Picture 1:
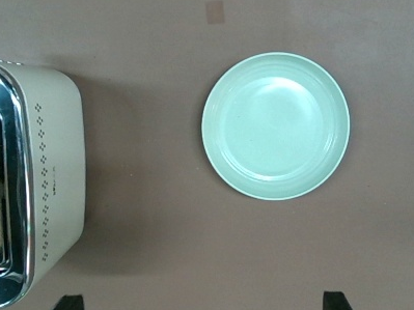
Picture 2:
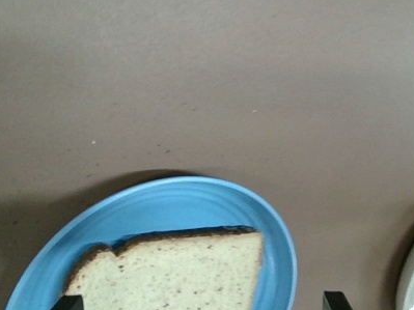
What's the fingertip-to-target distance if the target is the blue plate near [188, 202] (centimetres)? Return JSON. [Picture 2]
{"answer_cm": 10.8}
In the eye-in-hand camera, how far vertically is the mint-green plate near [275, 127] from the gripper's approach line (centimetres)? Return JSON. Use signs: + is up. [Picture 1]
{"up_cm": 6.0}
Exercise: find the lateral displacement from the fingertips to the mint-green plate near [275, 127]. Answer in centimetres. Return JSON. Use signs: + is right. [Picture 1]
{"right_cm": 7.0}
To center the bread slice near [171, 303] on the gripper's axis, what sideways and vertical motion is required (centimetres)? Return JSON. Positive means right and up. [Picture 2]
{"right_cm": -2.9, "up_cm": -4.7}
